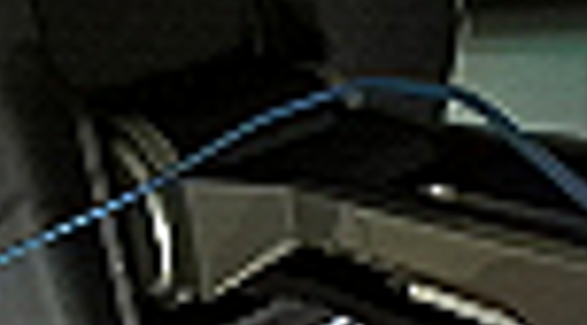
- What's the range from the camera to the grey jointed bar at (529, 290) in millimetres? Answer in a sentence.
- As far as I can tell, the grey jointed bar at (529, 290) is 254 mm from the camera.
- From where the camera stands, is the spot at pixel (521, 236) or the spot at pixel (142, 266) closer? Answer in a sentence.
- Between the spot at pixel (521, 236) and the spot at pixel (142, 266), the one more in the foreground is the spot at pixel (521, 236).
- I wonder if the spot at pixel (559, 3) is further away from the camera than the spot at pixel (420, 158). (Y/N)
- Y
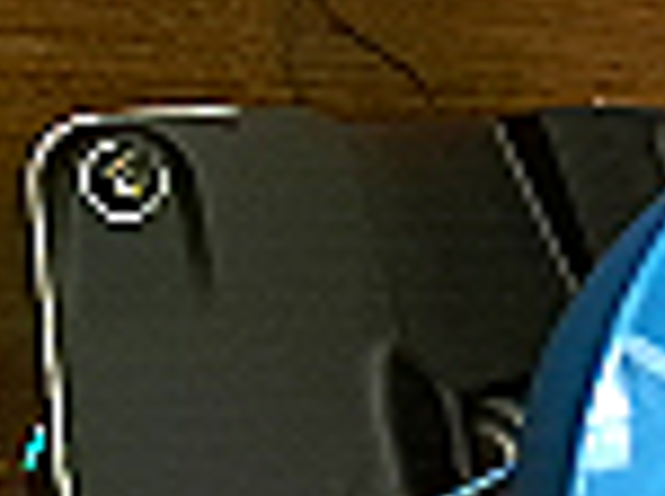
- What's the range from the camera to the spot at pixel (297, 447) in millimetres? Answer in a sentence.
- As far as I can tell, the spot at pixel (297, 447) is 508 mm from the camera.
- From where the camera stands, is the spot at pixel (616, 22) or the spot at pixel (589, 234) closer? Answer in a sentence.
- Between the spot at pixel (616, 22) and the spot at pixel (589, 234), the one more in the foreground is the spot at pixel (589, 234).
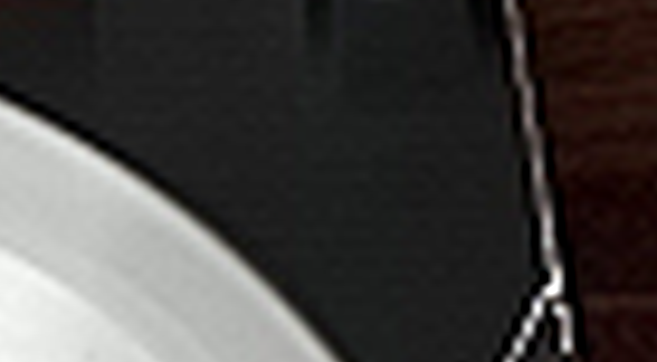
- What's the range from the camera to the spot at pixel (404, 328) in millimetres? Answer in a sentence.
- As far as I can tell, the spot at pixel (404, 328) is 415 mm from the camera.
- From where the camera stands, is the spot at pixel (614, 80) or the spot at pixel (433, 71) closer? Answer in a sentence.
- Between the spot at pixel (614, 80) and the spot at pixel (433, 71), the one more in the foreground is the spot at pixel (433, 71).
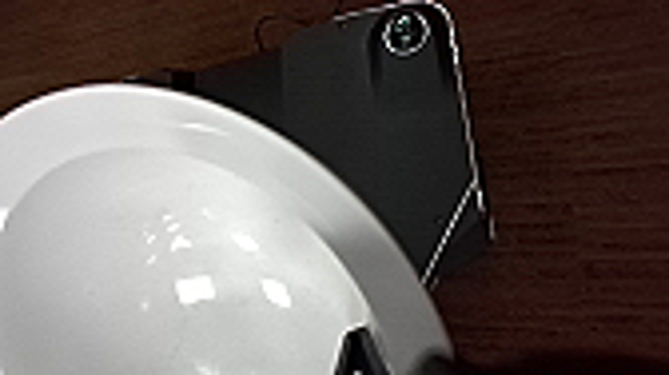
- What's the range from the camera to the spot at pixel (133, 353) in millimetres? Answer in a sentence.
- As far as I can tell, the spot at pixel (133, 353) is 148 mm from the camera.
- From where the camera stands, is the white bowl at (169, 249) or the spot at pixel (523, 53) closer? Answer in a sentence.
- Between the white bowl at (169, 249) and the spot at pixel (523, 53), the one more in the foreground is the white bowl at (169, 249).
